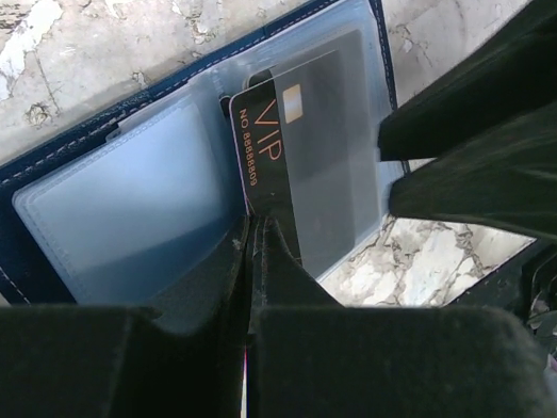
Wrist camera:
Question: Side of the black VIP card seen at <320, 163> with respect to the end effector: left or right?
Answer: Right

Question: Give the along-axis distance from the fingertip plane to the black VIP card seen at <320, 163>. No need to be exact.
Answer: ~3 cm

